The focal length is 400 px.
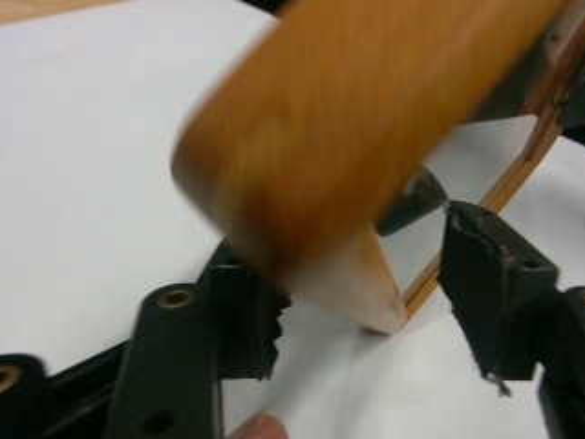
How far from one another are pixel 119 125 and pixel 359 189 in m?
0.251

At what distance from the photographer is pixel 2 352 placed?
156 millimetres

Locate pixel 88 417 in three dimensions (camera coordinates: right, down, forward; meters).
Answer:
(-0.030, 0.029, 0.061)

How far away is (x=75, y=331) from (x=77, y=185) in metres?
0.089

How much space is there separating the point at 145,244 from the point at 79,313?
0.044 m

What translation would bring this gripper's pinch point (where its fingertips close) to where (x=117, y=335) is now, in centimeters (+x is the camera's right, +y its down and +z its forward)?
(-9.0, 4.5, 5.7)

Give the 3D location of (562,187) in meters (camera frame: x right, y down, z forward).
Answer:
(0.229, -0.027, 0.316)

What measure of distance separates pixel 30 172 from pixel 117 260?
0.259ft

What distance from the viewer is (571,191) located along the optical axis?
31.4cm

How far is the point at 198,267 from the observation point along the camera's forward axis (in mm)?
197

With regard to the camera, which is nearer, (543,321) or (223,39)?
(543,321)

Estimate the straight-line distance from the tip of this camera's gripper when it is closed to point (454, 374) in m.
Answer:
0.111

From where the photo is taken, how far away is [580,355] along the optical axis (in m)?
0.058

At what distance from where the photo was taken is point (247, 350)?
7.9cm

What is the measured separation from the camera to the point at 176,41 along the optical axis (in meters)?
0.370

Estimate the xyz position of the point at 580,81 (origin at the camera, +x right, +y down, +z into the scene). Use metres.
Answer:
(0.095, -0.046, 0.122)

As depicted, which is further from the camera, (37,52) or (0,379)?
(37,52)

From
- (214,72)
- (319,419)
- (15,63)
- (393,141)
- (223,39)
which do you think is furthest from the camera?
(223,39)

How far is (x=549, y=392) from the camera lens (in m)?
0.068

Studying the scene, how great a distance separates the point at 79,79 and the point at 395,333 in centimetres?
27.5

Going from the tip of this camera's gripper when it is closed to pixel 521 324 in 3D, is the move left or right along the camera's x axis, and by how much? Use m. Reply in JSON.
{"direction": "right", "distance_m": 0.024}

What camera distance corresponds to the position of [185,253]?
0.202 meters

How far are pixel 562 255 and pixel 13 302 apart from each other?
306 mm

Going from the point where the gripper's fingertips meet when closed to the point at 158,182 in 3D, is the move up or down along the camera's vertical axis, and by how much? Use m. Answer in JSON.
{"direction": "up", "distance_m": 0.024}

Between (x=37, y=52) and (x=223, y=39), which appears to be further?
(x=223, y=39)

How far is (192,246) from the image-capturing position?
8.12 inches

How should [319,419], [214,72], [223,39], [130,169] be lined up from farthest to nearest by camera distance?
[223,39] > [214,72] > [130,169] > [319,419]
